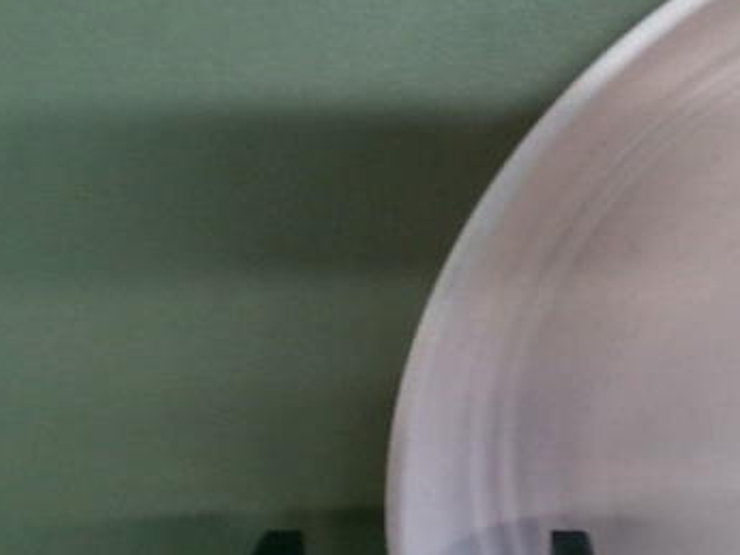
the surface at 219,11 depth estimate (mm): 139
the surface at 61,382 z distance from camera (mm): 159
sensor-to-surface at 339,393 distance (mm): 155
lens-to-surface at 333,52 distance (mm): 138
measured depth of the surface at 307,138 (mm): 143
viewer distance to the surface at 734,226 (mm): 138
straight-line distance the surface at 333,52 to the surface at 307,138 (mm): 15
